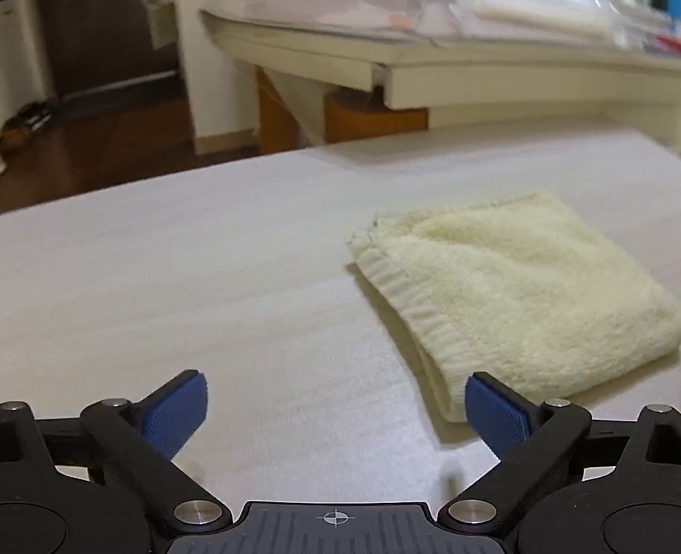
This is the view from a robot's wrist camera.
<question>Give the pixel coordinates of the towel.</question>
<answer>513,294</answer>
